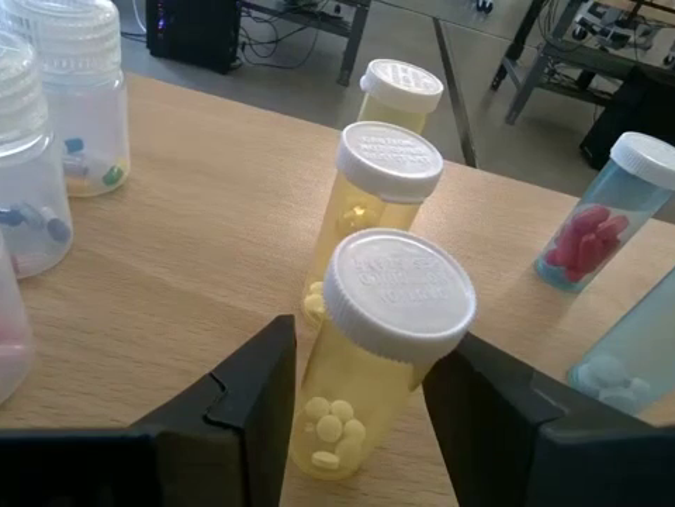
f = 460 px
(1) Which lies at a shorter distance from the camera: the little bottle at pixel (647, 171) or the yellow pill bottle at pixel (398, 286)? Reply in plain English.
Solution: The nearer to the camera, of the little bottle at pixel (647, 171) and the yellow pill bottle at pixel (398, 286), is the yellow pill bottle.
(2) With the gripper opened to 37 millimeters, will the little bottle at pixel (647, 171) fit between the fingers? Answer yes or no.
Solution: Yes.
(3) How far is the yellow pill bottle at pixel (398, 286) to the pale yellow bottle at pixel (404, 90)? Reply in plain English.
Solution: The estimated distance from the pale yellow bottle at pixel (404, 90) to the yellow pill bottle at pixel (398, 286) is 91 millimeters.
